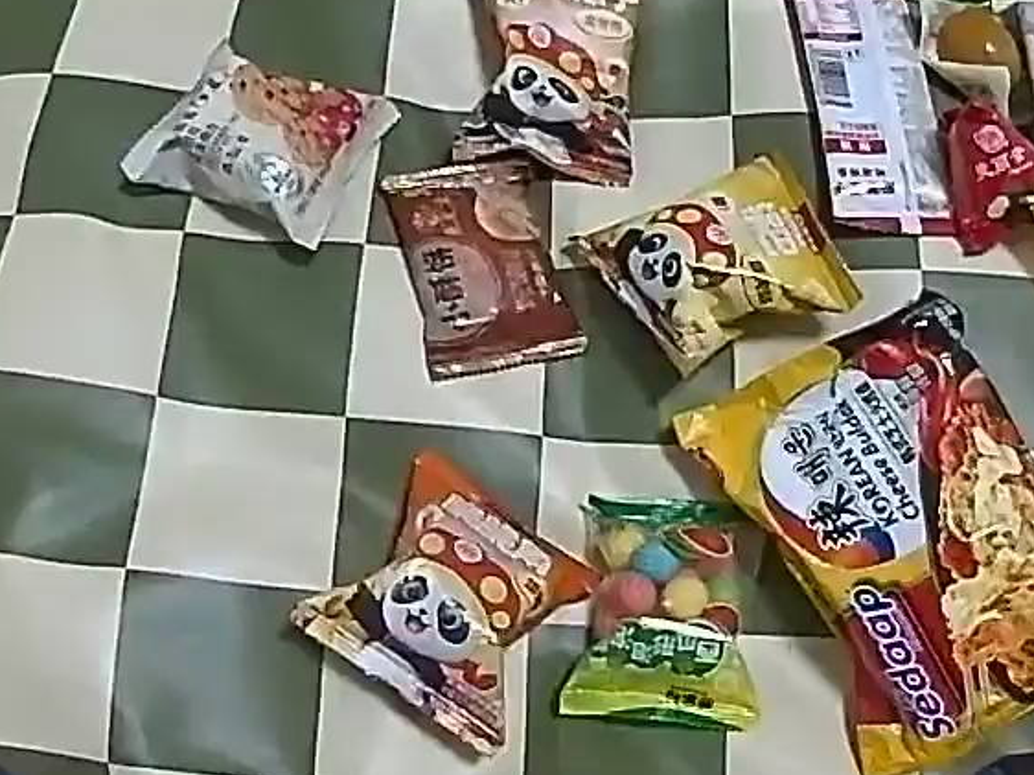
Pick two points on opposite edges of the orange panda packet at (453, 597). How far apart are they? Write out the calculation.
True size ≈ 7.8 cm
Endpoints: (388, 689), (511, 517)
Size in pixels = √((511 - 388)² + (689 - 517)²) = 211 px
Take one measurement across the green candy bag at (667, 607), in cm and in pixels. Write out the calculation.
True size ≈ 8.5 cm
Endpoints: (657, 722), (678, 500)
Size in pixels = √((678 - 657)² + (722 - 500)²) = 223 px
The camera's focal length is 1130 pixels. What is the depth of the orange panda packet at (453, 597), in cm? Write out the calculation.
Depth = focal length × true size / size in pixels = 1130 × 7.8 / 211 = 41.8 cm
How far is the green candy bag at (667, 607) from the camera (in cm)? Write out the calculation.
Depth = focal length × true size / size in pixels = 1130 × 8.5 / 223 = 43.1 cm
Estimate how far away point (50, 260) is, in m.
0.450
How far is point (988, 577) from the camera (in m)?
0.376
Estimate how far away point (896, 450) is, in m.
0.397
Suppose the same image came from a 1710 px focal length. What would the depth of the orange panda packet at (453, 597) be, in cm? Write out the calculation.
Depth = focal length × true size / size in pixels = 1710 × 7.8 / 211 = 63.2 cm
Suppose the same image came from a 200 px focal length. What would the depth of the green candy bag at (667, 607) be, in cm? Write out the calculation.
Depth = focal length × true size / size in pixels = 200 × 8.5 / 223 = 7.6 cm
